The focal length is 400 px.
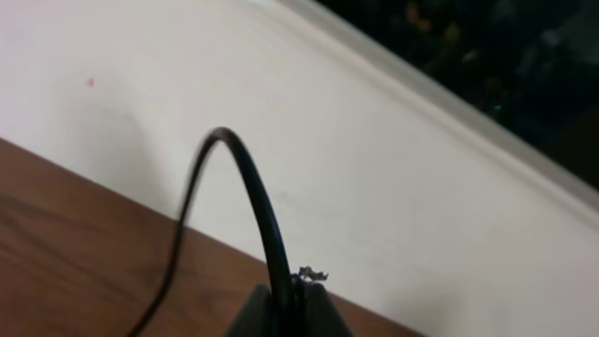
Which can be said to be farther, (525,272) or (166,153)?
(525,272)

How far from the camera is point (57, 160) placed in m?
0.548

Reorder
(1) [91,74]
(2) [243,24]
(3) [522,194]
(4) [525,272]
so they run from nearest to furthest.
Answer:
(2) [243,24] → (1) [91,74] → (3) [522,194] → (4) [525,272]

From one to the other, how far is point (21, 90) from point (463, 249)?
63.8 centimetres

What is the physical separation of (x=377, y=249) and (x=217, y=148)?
0.284 m

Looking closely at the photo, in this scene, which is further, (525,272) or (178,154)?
(525,272)

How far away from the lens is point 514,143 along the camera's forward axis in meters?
0.499

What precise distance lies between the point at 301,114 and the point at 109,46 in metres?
0.230

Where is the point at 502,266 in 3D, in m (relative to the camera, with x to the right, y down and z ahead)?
(0.308, 0.148, 0.603)

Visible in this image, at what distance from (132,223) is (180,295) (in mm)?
125

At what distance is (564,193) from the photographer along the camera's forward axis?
0.510 m

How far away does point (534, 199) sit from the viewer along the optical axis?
0.517m

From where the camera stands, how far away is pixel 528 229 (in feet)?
1.809

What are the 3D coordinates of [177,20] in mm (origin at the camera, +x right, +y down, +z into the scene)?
(-129, -157, 412)

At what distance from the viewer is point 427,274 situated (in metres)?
0.630

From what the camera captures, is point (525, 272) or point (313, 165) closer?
point (313, 165)

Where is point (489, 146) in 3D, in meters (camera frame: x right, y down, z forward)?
(0.225, -0.027, 0.471)

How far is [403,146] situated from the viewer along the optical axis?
0.483 m

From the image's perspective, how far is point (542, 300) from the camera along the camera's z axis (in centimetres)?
64.5

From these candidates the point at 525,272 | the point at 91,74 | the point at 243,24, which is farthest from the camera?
the point at 525,272

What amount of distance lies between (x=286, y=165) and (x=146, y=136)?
0.187 m

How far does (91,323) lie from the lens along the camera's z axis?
45.1 centimetres

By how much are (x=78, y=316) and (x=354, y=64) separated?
425mm
